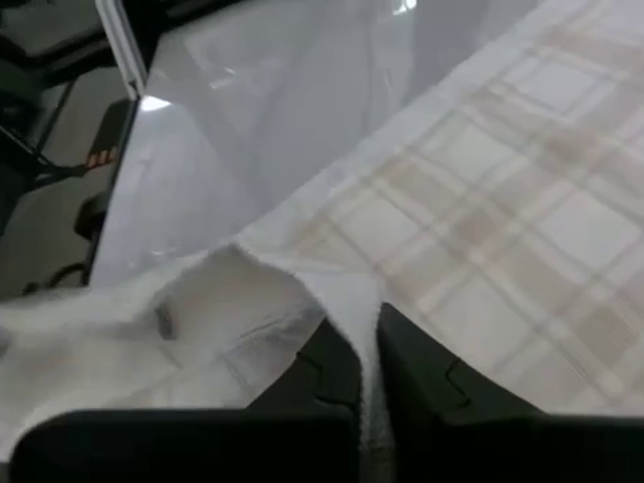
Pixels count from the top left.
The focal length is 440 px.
**I need the actual distance from point 87,126 to point 277,28, not the on-screen one. Report lengths in centimeters. Answer in JSON.**
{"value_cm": 208.5}

**How far does the camera sit from point 535,141? Report lengths in centimeters. Answer in JSON.**
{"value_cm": 24.6}

**So how far away from us is point 415,82 in this picture? Report lengths in centimeters. Answer in JSON.**
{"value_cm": 31.2}

